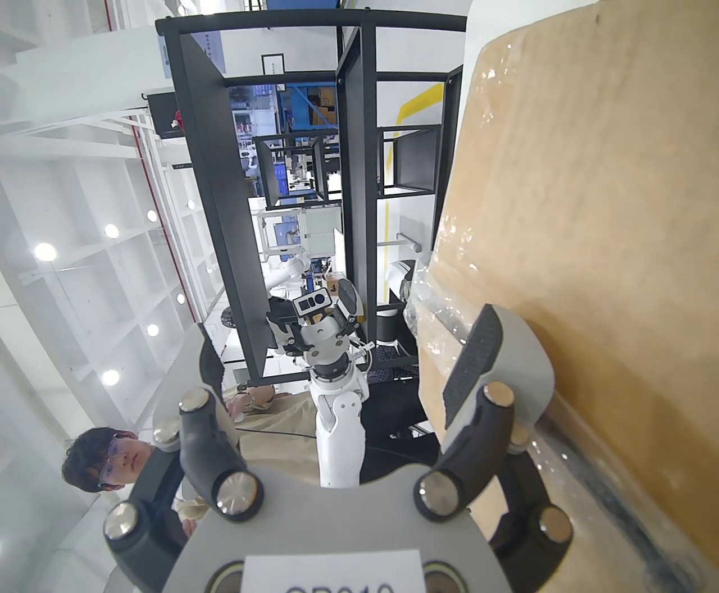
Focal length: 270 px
In this photo, of the point at <192, 350> and the point at <109, 245>, the more distant one is the point at <109, 245>.
The estimated depth of the point at <104, 158> from the camera is 3.74 metres.
From the lens, the point at <93, 297> is about 3.56 metres away.
The point at <349, 177> is at a depth of 0.78 metres.
The camera's distance to the point at <78, 325> comes out to 3.31 metres.
Going straight from the point at <114, 196> to the point at <78, 325> covers 1.97 metres.
